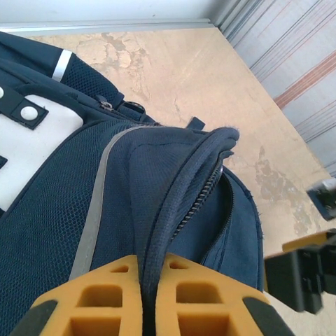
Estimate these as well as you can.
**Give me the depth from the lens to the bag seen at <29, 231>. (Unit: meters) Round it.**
I'd say 0.15 m.

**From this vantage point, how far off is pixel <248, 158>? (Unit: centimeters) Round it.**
51 cm.

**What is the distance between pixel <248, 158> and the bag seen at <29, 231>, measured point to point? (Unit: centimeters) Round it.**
About 43 cm apart.

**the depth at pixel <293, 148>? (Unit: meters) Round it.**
The depth is 0.60 m.

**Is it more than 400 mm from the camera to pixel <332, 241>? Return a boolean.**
false

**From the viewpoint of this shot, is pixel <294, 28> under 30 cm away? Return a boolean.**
false

